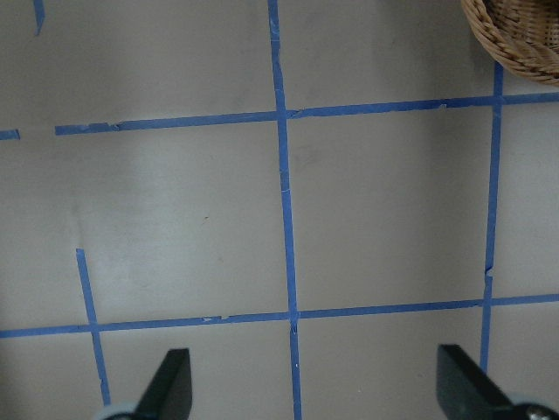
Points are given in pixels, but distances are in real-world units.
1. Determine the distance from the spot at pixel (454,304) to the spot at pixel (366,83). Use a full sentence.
The distance from the spot at pixel (454,304) to the spot at pixel (366,83) is 28.5 centimeters.
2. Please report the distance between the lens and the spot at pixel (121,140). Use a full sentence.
Along the camera's viewing axis, the spot at pixel (121,140) is 44.8 centimeters out.
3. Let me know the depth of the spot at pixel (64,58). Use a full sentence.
By my estimate, the spot at pixel (64,58) is 42.9 centimeters from the camera.
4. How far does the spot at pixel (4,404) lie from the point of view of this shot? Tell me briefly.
The depth of the spot at pixel (4,404) is 52.3 centimeters.
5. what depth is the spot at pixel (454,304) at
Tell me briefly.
The depth of the spot at pixel (454,304) is 49.6 centimeters.
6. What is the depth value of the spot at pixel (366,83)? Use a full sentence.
The camera's distance to the spot at pixel (366,83) comes out to 43.7 centimeters.
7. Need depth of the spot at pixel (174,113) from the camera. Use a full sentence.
In camera coordinates, the spot at pixel (174,113) has a depth of 44.2 centimeters.
